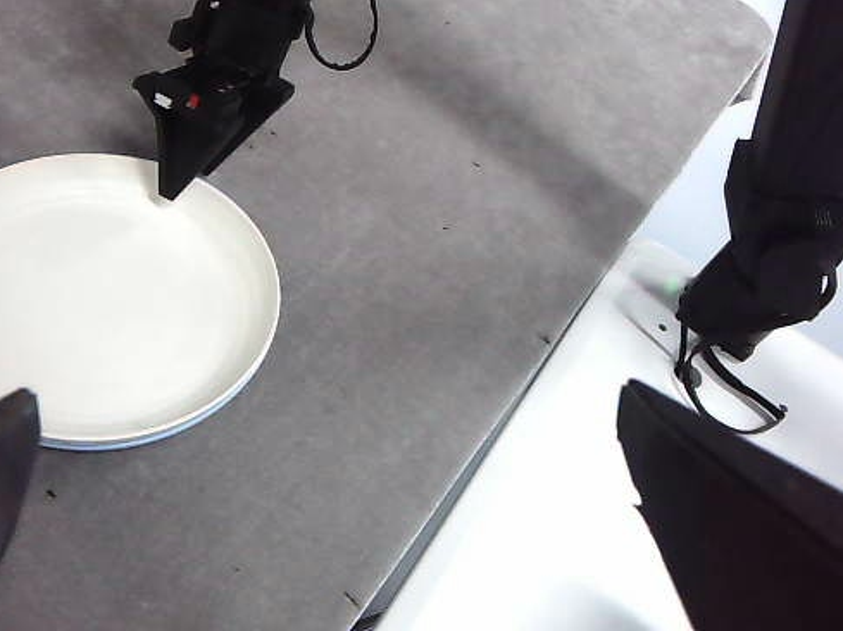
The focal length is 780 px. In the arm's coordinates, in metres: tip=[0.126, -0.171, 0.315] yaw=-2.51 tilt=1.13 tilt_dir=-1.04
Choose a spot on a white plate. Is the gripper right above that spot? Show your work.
White plate: at (83, 290)
Going straight down, the gripper lands: below the image
Offset right in the image ≈ -0.096 m
Offset up in the image ≈ 0.231 m
Image right, in the arm's axes = (cos(yaw), sin(yaw)) = (cos(-2.51), sin(-2.51)) = (-0.807, -0.590)
Image up, in the arm's axes = (-sin(yaw), cos(yaw)) = (0.590, -0.807)
Move = offset right × image right + offset up × image up = -0.096 × (-0.807, -0.590) + 0.231 × (0.590, -0.807) = (0.214, -0.130) m
Goal = tip + move = (0.126, -0.171) + (0.214, -0.130) = (0.340, -0.301) m
Length of the move = √(0.214² + (-0.130)²) = 0.250 m
Lined up (within 0.02 m)? 0.250 ≥ 0.02, so no
